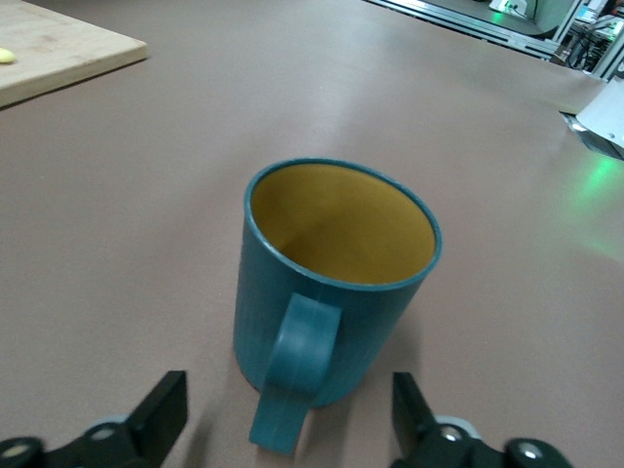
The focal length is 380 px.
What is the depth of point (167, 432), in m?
0.13
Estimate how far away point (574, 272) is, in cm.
32.6
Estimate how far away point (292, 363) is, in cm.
11.5
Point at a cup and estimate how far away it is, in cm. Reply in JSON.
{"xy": [341, 244], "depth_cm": 20.2}
